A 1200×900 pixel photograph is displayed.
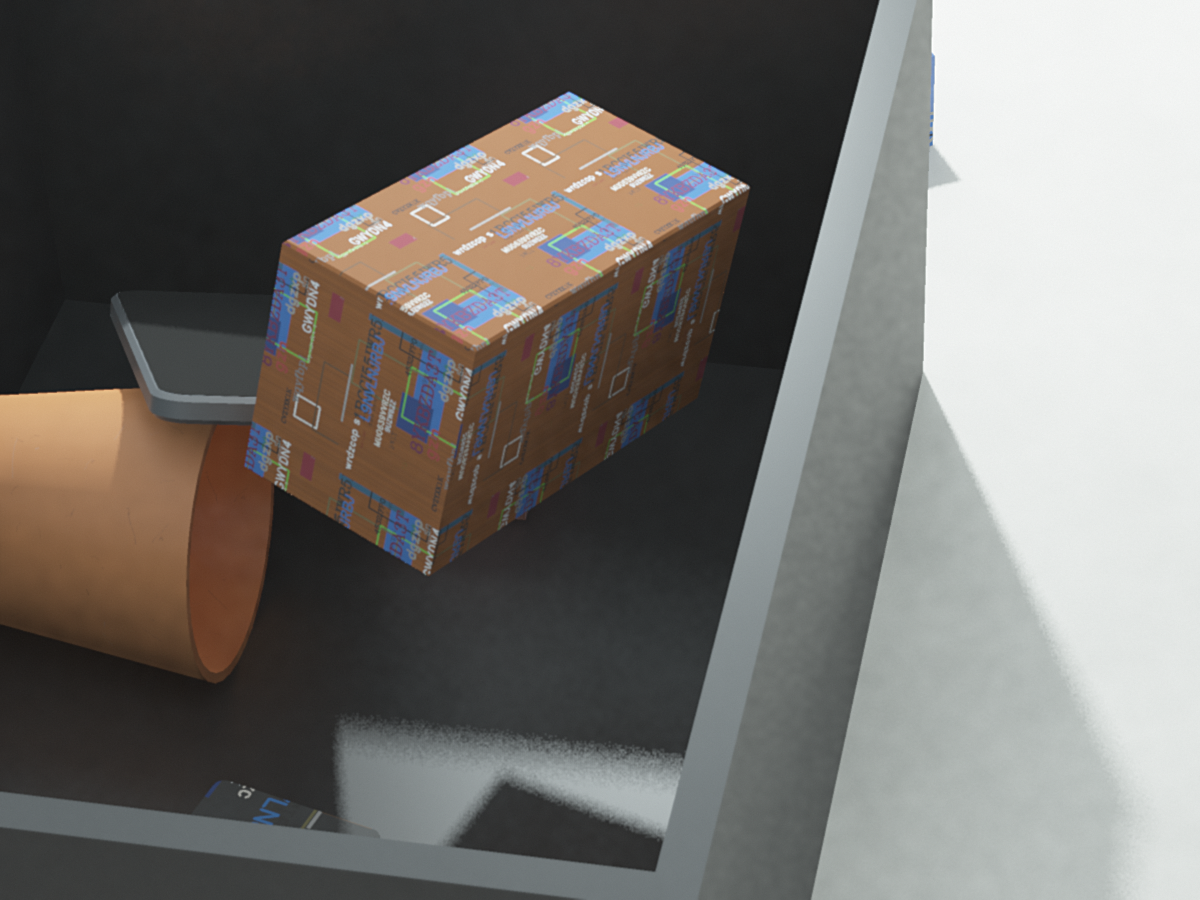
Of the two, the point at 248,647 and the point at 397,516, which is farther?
the point at 248,647

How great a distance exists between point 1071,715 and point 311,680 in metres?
0.224

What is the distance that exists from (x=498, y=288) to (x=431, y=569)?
7.6 cm

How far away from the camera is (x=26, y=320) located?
3.940 ft

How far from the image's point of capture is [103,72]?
46.12 inches

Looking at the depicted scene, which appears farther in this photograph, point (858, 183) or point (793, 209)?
point (793, 209)

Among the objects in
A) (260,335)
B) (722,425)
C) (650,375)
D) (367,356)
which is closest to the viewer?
(367,356)

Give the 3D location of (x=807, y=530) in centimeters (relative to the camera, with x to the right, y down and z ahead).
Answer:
(5.2, 2.0, 92.3)

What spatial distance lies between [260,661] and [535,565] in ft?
0.298

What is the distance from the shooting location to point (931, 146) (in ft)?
4.237

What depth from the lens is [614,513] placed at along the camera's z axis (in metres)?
1.143

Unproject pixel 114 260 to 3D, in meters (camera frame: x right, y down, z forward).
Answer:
(-0.162, -0.063, 1.221)

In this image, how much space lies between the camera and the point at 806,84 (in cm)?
112.0

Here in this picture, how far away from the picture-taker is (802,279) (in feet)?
3.835

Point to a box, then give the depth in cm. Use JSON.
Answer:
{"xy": [491, 328], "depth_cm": 92.9}

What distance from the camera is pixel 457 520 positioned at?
0.958m

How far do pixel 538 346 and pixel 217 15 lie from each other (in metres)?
0.249

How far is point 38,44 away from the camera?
3.836 feet
